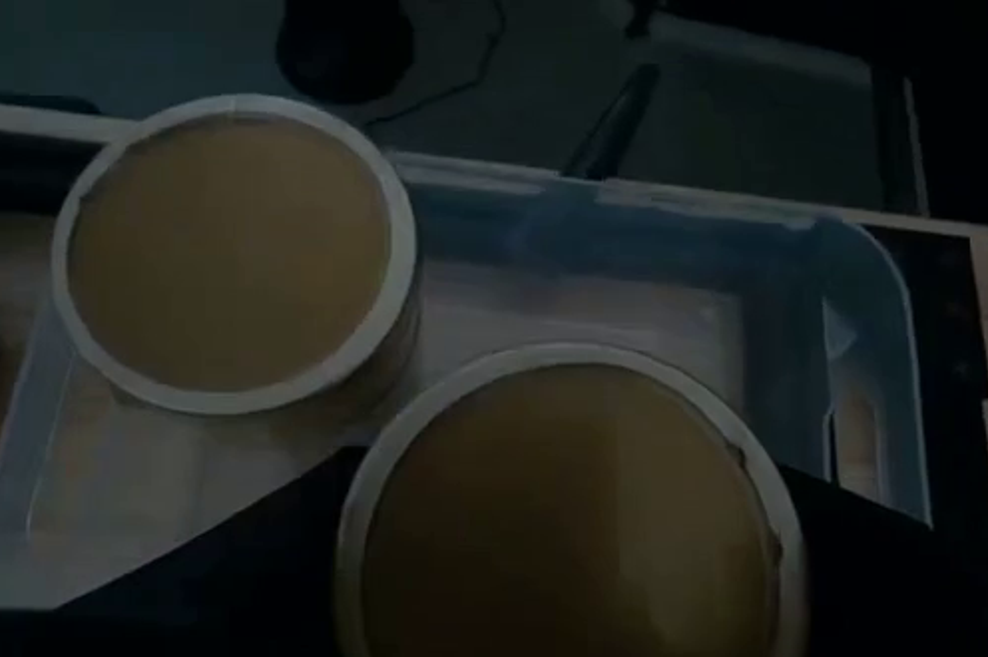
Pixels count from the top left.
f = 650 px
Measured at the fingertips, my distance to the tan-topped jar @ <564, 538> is three centimetres.
